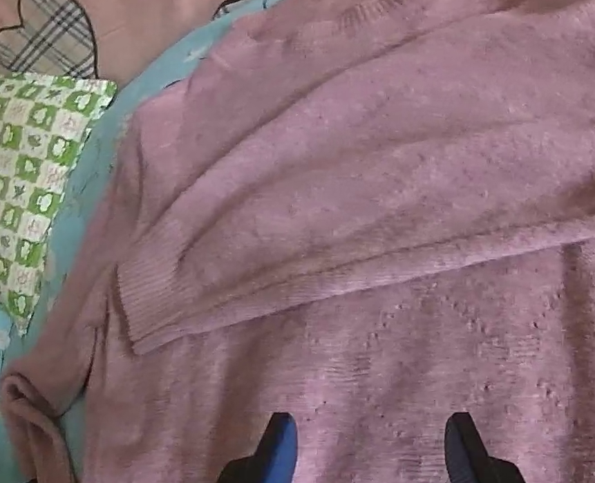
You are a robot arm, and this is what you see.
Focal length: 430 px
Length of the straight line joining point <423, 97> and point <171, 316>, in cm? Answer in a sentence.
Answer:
I'd say 19.4cm.
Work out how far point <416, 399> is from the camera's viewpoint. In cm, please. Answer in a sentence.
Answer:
It's 15.4cm away.
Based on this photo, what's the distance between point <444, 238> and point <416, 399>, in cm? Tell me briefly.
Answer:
Around 7.0cm.
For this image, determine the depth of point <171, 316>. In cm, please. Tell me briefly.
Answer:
Somewhere near 25.7cm.
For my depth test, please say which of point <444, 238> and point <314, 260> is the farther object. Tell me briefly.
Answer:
Point <314, 260>.
